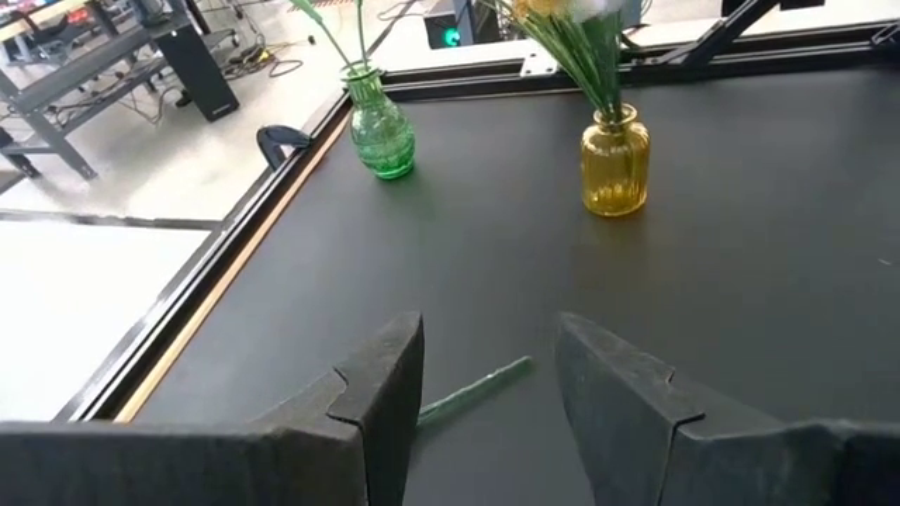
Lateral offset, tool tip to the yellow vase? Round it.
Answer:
It's 5 inches to the right.
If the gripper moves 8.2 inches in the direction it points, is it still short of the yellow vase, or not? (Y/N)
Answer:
Y.
